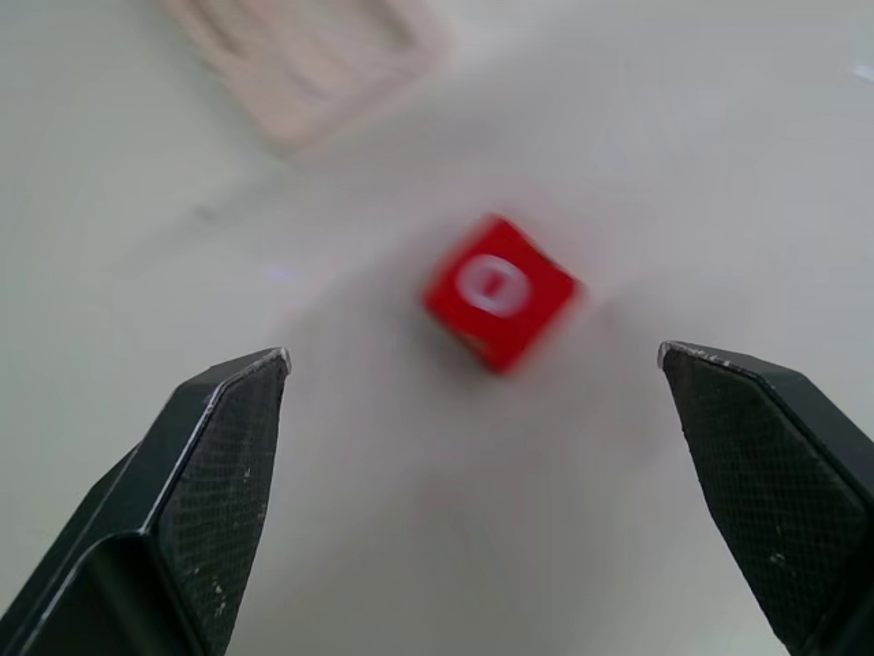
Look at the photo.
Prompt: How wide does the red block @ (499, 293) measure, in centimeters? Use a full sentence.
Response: To grasp the red block @ (499, 293), the gripper must open about 2.7cm.

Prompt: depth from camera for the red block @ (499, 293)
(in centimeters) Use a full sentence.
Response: From the viewpoint of this photo, the red block @ (499, 293) is 12.2cm away.

